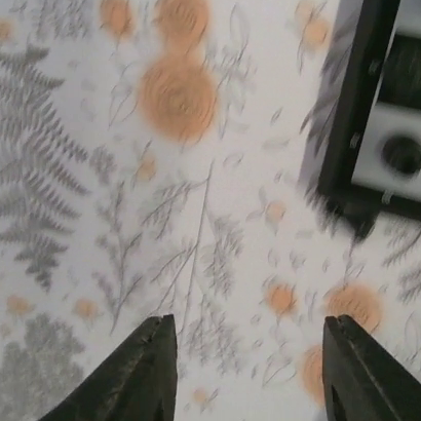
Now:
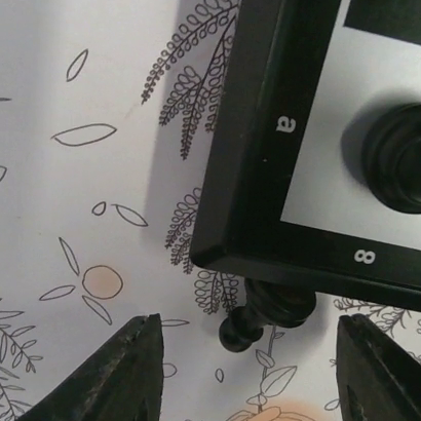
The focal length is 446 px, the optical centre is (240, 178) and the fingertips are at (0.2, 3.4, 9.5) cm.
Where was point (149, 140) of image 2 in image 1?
[302, 147]
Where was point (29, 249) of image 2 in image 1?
[246, 192]
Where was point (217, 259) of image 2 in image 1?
[326, 200]
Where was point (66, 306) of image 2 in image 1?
[258, 221]
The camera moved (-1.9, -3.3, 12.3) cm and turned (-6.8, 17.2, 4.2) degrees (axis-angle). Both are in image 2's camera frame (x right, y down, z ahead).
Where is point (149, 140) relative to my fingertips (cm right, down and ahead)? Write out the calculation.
Match in image 1: (302, 147)
Lens distortion: small
Without the rotation = (302, 147) rotated by (6.8, -17.2, -4.2) degrees = (162, 93)
Parallax in y = 93 − 140 = -47 px
Pixels from centre = 93 − 178 = -85 px
Depth = (focal length × move down − pixels from centre × move ahead) ÷ parallax = (446 × (-3.3) − (-85) × 12.3) ÷ (-47) = (-1471.8 − (-1045.5)) ÷ (-47) = -426.3 ÷ (-47) = 9.1 cm
Right of the camera = (x − centre x) × depth ÷ focal length = (149 − 240) × 9.1 ÷ 446 = -1.9 cm
Down from the camera = (y − centre y) × depth ÷ focal length = (140 − 178) × 9.1 ÷ 446 = -0.8 cm
Offset = (right, down, depth) − fingertips = (-1.9, -0.8, 9.1) − (0.2, 3.4, 9.5) = (-2.1, -4.2, -0.4) cm
Would the fingertips close on that exact spot? no
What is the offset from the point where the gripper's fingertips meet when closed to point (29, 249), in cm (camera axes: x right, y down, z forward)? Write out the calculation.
Match in image 1: (246, 192)
Lens distortion: small
Without the rotation = (246, 192) rotated by (6.8, -17.2, -4.2) degrees = (107, 143)
Parallax in y = 143 − 249 = -106 px
Pixels from centre = 143 − 178 = -35 px
Depth = (focal length × move down − pixels from centre × move ahead) ÷ parallax = (446 × (-3.3) − (-35) × 12.3) ÷ (-106) = (-1471.8 − (-430.5)) ÷ (-106) = -1041.3 ÷ (-106) = 9.8 cm
Right of the camera = (x − centre x) × depth ÷ focal length = (29 − 240) × 9.8 ÷ 446 = -4.6 cm
Down from the camera = (y − centre y) × depth ÷ focal length = (249 − 178) × 9.8 ÷ 446 = 1.6 cm
Offset = (right, down, depth) − fingertips = (-4.6, 1.6, 9.8) − (0.2, 3.4, 9.5) = (-4.8, -1.8, 0.3) cm
Would the fingertips close on that exact spot? maybe
